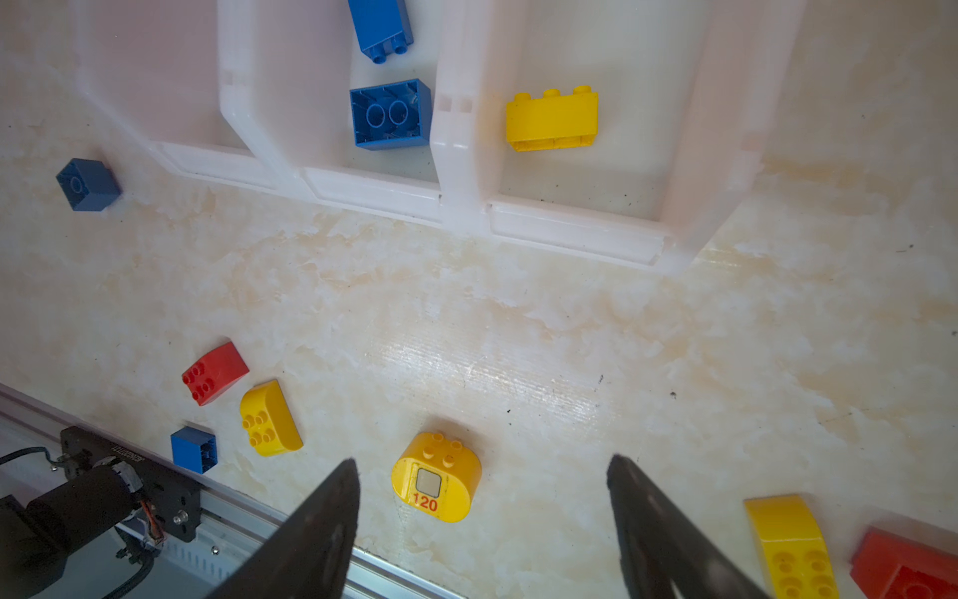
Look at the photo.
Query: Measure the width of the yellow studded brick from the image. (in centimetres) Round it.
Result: About 5 cm across.
